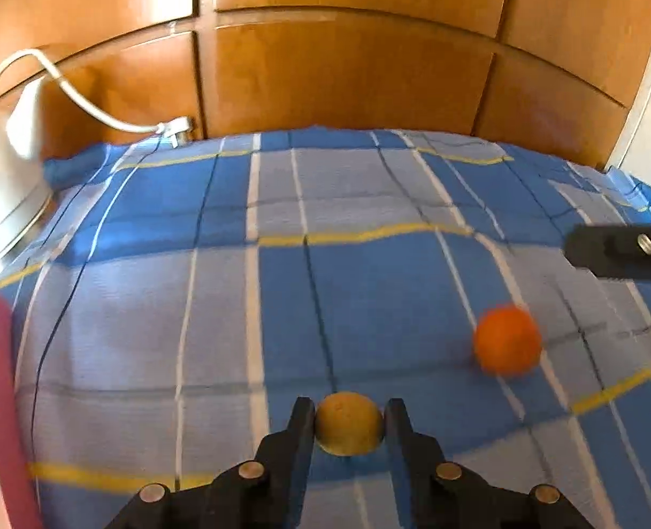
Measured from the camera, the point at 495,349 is 5.7 in away.
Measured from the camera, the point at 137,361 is 5.9 in away.
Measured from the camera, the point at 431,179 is 12.1 in away.
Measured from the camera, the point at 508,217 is 11.0 in away.
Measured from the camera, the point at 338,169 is 12.0 in away.
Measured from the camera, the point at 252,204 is 10.1 in away.
